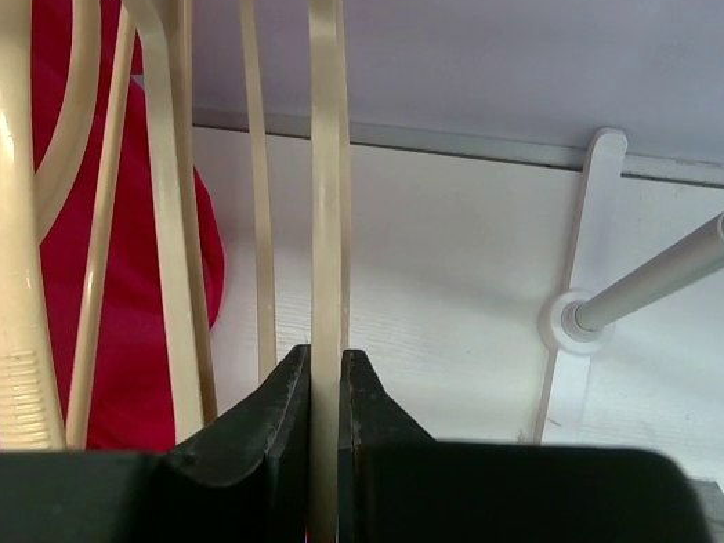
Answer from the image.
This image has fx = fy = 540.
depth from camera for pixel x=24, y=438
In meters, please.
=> 0.101 metres
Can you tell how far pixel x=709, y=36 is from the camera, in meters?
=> 0.396 metres
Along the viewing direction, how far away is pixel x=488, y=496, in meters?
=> 0.032 metres
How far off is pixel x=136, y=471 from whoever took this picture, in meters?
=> 0.038 metres
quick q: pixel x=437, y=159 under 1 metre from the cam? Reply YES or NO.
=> YES
